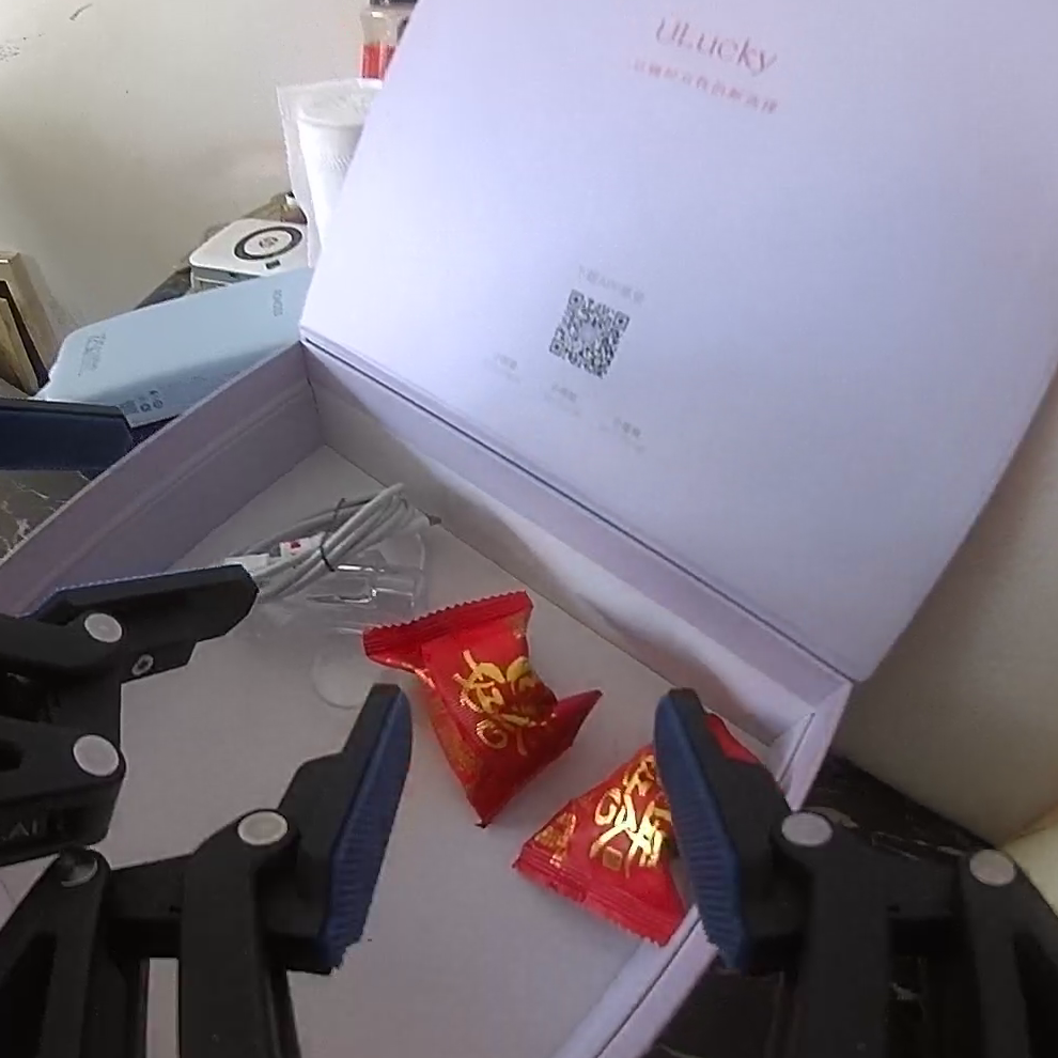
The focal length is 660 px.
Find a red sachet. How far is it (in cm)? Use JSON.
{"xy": [501, 722], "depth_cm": 17.2}
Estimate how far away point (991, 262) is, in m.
0.116
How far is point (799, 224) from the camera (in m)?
0.138
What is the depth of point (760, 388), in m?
0.153
